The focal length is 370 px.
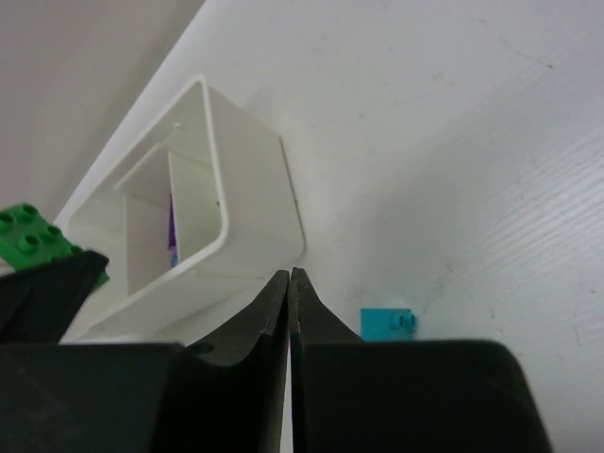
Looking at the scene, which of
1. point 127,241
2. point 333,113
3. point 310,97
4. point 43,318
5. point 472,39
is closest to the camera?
point 43,318

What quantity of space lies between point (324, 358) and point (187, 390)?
0.52 inches

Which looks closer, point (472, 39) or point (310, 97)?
point (472, 39)

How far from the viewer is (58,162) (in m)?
0.660

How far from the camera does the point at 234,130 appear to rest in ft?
0.902

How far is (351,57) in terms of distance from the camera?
30.9 centimetres

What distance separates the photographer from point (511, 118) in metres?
0.221

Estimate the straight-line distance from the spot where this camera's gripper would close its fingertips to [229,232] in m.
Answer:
0.086

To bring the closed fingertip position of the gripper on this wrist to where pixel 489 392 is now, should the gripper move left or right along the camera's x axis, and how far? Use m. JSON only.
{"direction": "right", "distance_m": 0.021}

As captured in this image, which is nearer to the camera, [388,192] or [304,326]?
[304,326]

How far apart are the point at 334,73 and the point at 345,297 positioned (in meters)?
0.189

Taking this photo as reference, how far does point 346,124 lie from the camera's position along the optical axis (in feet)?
0.980

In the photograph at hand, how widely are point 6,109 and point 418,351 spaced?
0.707 meters

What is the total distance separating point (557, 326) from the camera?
0.189 m

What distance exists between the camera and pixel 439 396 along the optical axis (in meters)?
0.031

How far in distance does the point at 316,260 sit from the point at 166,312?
6.14 inches

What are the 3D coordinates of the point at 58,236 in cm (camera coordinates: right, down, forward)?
(-13.3, 0.4, 19.9)

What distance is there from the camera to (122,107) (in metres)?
0.606

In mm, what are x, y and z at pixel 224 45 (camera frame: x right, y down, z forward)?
(-94, -217, 439)

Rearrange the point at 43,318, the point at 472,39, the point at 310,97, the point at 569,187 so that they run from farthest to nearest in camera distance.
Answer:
the point at 310,97, the point at 472,39, the point at 569,187, the point at 43,318

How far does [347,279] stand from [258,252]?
6.8 cm

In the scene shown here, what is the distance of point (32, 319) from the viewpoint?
173 millimetres

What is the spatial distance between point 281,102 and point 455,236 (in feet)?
0.691

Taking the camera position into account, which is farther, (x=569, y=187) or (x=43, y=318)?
(x=569, y=187)

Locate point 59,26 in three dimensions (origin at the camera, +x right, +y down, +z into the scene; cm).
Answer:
(-31.6, -26.2, 47.8)

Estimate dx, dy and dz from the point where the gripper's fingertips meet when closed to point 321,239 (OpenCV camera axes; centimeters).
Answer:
(1.9, -1.1, 14.6)

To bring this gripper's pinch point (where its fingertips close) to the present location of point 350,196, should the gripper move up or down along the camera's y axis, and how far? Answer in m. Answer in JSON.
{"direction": "up", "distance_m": 0.044}
